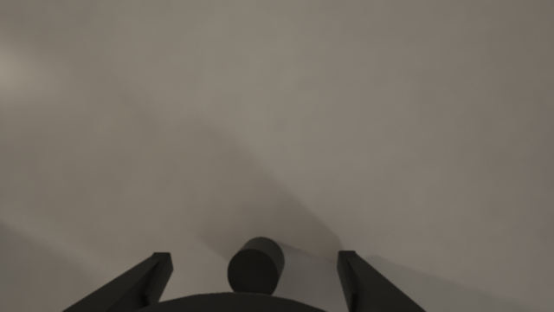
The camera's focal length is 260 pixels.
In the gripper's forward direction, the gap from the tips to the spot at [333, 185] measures 0.6 in.
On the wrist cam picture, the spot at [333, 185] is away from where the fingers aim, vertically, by 1.1 in up.
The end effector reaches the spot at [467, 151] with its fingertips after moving 3.4 in to the right, 1.8 in up and 0.5 in forward.
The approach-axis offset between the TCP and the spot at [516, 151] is 0.3 in.
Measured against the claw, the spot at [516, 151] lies right.
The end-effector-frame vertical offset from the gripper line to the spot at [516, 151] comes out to 1.8 in up.
